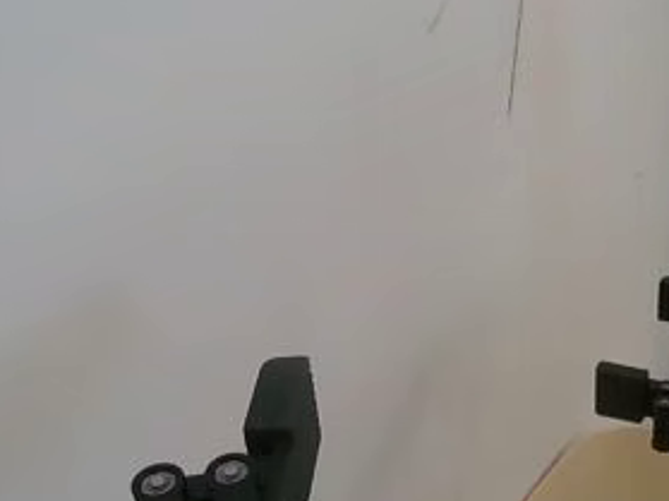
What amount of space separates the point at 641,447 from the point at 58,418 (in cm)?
46.4

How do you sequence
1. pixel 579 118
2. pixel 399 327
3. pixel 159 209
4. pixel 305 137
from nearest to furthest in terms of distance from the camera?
pixel 159 209
pixel 305 137
pixel 399 327
pixel 579 118

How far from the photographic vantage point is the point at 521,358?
539 mm

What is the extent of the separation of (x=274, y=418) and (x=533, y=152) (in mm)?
364

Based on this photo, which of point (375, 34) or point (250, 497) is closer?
point (250, 497)

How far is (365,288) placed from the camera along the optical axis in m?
0.373

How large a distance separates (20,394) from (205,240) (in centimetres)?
7.4

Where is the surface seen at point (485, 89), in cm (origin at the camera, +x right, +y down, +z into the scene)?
(7.1, -7.5, 44.3)

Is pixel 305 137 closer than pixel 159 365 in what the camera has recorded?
No

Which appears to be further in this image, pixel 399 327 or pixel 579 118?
pixel 579 118

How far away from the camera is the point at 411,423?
1.390 feet

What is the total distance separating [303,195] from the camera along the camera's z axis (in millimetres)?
327

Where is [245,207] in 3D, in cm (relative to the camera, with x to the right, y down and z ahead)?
(-2.6, -1.3, 30.3)

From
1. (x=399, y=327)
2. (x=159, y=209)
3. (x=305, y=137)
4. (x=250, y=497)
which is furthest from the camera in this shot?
(x=399, y=327)

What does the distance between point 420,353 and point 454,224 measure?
2.47 inches

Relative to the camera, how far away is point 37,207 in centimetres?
23.4

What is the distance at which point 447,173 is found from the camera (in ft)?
1.383

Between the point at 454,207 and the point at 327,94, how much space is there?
121 mm

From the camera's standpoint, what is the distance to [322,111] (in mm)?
331

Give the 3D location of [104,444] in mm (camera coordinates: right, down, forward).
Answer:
(-60, 51, 259)

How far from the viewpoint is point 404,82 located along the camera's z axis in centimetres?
37.8

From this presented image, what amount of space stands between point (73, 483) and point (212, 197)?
0.291ft

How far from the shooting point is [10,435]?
0.233 metres
